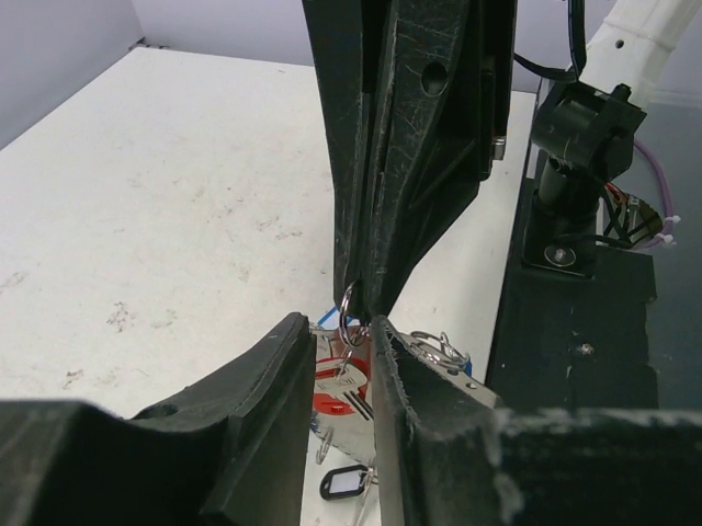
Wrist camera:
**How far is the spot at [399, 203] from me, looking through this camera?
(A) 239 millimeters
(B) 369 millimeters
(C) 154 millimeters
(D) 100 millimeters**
(C) 154 millimeters

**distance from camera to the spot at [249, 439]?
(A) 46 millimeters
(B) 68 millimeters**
(B) 68 millimeters

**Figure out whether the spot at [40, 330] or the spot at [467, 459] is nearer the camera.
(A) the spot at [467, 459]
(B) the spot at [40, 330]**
(A) the spot at [467, 459]

